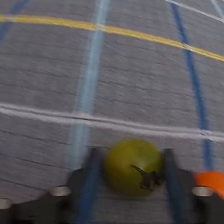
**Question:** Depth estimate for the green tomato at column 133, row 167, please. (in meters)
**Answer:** The camera is 0.103 meters from the green tomato at column 133, row 167.

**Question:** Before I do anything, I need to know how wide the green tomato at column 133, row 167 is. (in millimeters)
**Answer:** My estimate is 33 millimeters.

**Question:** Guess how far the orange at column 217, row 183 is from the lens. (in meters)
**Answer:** Estimated at 0.109 meters.

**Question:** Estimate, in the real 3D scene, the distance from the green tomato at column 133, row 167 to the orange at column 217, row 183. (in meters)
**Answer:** Close to 0.056 meters.

